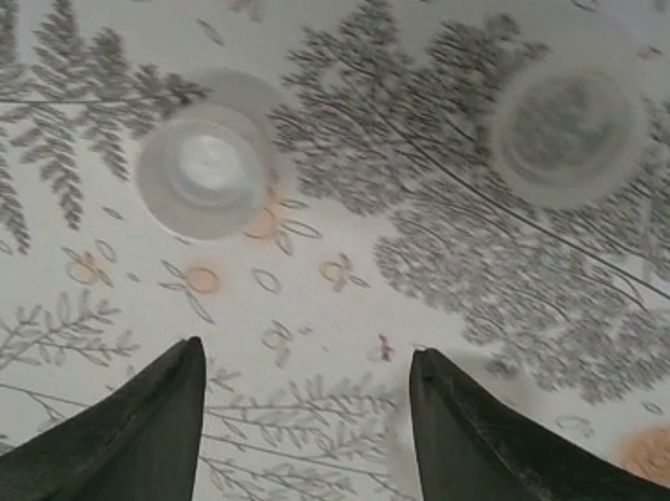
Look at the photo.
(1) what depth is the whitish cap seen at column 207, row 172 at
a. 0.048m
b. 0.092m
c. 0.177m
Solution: c
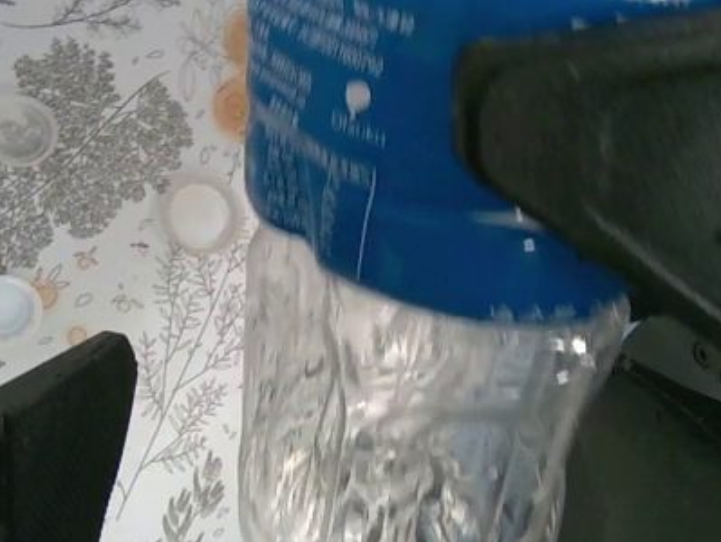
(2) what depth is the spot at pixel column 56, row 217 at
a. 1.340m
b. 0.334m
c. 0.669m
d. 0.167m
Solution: b
